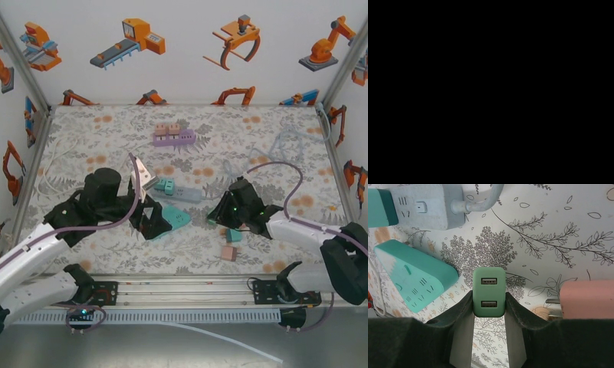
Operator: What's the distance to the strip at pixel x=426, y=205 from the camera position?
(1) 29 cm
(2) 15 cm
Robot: (2)
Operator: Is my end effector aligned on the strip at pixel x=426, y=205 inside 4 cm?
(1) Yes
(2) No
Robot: (2)
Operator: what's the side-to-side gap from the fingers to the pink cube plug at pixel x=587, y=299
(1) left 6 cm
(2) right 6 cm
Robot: (2)
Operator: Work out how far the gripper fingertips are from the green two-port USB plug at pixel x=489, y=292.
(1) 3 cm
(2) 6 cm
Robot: (1)
